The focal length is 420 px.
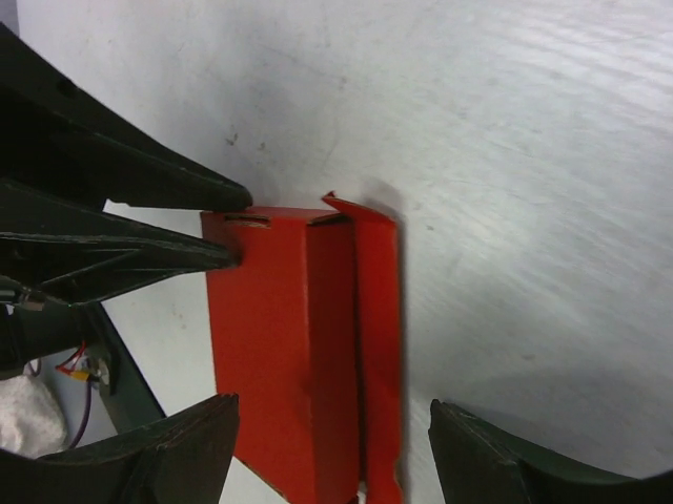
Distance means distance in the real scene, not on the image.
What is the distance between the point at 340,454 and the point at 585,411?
8.9 cm

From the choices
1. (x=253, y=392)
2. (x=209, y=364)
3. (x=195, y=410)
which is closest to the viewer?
(x=195, y=410)

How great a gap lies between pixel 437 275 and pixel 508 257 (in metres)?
0.024

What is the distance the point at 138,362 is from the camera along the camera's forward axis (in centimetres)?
35.8

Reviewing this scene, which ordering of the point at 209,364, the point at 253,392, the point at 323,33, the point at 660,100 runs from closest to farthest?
the point at 660,100 → the point at 323,33 → the point at 253,392 → the point at 209,364

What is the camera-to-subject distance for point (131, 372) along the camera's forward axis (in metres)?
0.373

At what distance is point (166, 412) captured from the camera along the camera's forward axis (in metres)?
0.330

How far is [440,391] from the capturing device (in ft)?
0.463

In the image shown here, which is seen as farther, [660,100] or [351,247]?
[351,247]

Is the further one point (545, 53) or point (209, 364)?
point (209, 364)

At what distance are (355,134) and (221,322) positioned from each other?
0.342 ft

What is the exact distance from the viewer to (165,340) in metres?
0.302

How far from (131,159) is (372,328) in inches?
4.38

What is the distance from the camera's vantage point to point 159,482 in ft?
0.282

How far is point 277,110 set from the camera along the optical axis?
0.174 m

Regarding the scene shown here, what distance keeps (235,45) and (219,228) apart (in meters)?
0.084

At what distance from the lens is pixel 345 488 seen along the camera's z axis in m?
0.163

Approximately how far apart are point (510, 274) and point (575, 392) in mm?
36

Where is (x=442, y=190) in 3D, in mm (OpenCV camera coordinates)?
(33, -19, 128)

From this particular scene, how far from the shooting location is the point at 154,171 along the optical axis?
161mm

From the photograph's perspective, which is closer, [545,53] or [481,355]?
[545,53]

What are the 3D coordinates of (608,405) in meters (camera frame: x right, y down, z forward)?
(0.071, 0.040, 0.106)

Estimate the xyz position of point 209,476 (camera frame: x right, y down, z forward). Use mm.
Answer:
(-35, 64, 116)
